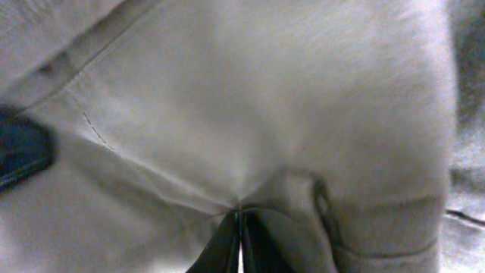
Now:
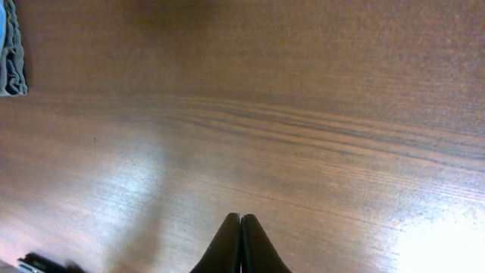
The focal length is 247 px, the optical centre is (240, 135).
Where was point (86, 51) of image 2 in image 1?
out of view
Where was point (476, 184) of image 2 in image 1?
out of view
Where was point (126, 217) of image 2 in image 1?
out of view
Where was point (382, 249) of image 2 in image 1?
out of view
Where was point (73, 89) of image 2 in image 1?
out of view
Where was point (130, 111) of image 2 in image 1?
out of view
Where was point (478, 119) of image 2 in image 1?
out of view
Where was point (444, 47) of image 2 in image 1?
out of view
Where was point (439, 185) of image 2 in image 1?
out of view
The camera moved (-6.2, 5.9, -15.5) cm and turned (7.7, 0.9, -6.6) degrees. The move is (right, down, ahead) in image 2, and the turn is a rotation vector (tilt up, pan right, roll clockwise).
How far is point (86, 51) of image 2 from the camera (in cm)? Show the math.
In image 1: out of view, so can't triangulate
Estimated depth ≈ 34.4 cm
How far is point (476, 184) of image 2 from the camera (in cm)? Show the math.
In image 1: out of view, so can't triangulate
Estimated depth ≈ 21.0 cm
